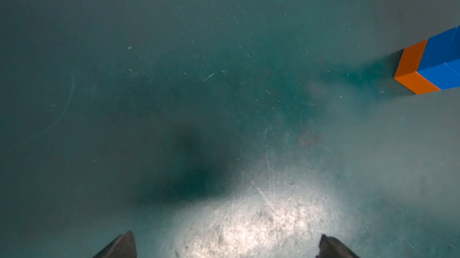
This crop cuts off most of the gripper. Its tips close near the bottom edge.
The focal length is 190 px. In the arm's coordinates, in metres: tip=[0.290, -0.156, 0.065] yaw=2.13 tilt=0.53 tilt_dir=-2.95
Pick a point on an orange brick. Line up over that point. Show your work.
Orange brick: pixel (411, 67)
Where the gripper would land: (214, 211)
Offset right in the image ~ 0.170 m
Offset up in the image ~ 0.110 m
Image right, in the arm's axes = (cos(yaw), sin(yaw)) = (cos(2.13), sin(2.13)) = (-0.531, 0.848)
Image up, in the arm's axes = (-sin(yaw), cos(yaw)) = (-0.848, -0.531)
Move = offset right * image right + offset up * image up = 0.170 * (-0.531, 0.848) + 0.110 * (-0.848, -0.531) = (-0.184, 0.086) m
Goal = tip + move = (0.290, -0.156) + (-0.184, 0.086) = (0.106, -0.070) m
Distance to move = sqrt((-0.184)**2 + 0.086**2) = 0.203 m
Lined up to begin with (within 0.02 m)? 0.203 >= 0.02, so no
